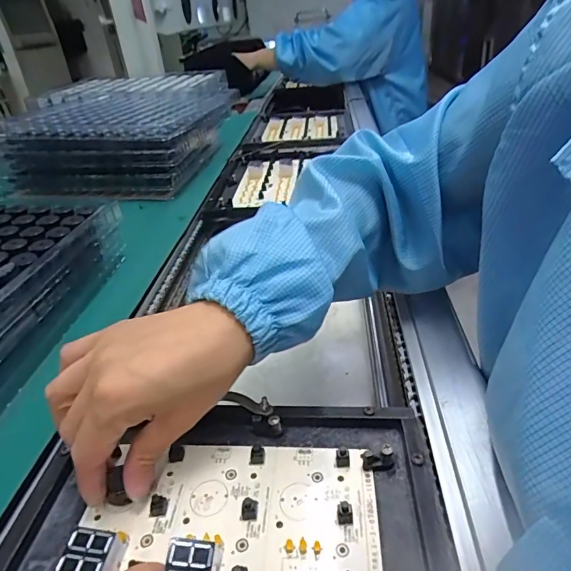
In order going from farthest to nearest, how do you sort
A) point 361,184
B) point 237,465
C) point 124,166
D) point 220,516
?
point 124,166
point 361,184
point 237,465
point 220,516

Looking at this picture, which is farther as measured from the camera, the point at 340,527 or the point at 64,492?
the point at 64,492

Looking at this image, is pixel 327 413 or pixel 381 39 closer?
pixel 327 413

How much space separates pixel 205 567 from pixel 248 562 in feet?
0.09

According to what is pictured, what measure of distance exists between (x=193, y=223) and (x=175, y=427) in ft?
1.23

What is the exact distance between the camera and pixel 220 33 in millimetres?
2180

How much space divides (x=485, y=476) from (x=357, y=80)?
4.483 ft

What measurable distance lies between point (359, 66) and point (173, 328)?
135.1cm

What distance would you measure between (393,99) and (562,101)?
138.5 centimetres

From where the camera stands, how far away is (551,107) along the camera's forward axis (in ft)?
0.71

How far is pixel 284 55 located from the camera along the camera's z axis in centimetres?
138.9

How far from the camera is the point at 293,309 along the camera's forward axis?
250 mm

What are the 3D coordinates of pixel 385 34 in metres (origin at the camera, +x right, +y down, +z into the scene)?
(0.315, -0.788, 1.346)

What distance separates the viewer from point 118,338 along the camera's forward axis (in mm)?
242

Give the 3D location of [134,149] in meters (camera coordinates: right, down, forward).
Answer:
(-0.214, -0.193, 0.607)

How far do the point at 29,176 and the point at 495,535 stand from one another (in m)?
0.72

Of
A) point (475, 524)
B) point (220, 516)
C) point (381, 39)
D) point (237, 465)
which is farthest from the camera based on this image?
point (381, 39)

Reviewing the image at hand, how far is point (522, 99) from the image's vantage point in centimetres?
22.6

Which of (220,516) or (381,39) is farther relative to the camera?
(381,39)

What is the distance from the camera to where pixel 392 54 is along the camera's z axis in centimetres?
139.3

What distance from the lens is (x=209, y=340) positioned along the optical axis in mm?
232

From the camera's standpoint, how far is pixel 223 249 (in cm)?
26.6

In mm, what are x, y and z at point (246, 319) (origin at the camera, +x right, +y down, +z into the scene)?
(-22, 19, 239)
